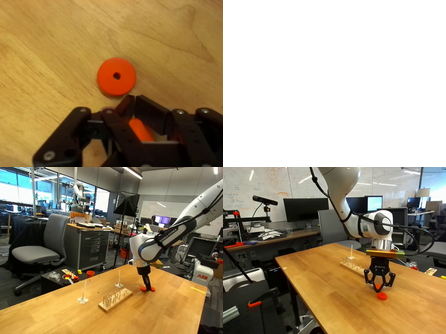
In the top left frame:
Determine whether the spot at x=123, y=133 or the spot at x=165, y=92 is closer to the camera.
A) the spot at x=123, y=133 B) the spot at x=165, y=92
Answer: A) the spot at x=123, y=133
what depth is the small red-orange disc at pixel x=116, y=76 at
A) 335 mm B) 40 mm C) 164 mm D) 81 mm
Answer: C) 164 mm
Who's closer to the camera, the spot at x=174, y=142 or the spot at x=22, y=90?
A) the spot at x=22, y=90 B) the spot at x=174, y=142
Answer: B) the spot at x=174, y=142
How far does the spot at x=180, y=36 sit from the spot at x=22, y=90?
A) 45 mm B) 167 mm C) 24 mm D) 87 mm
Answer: B) 167 mm
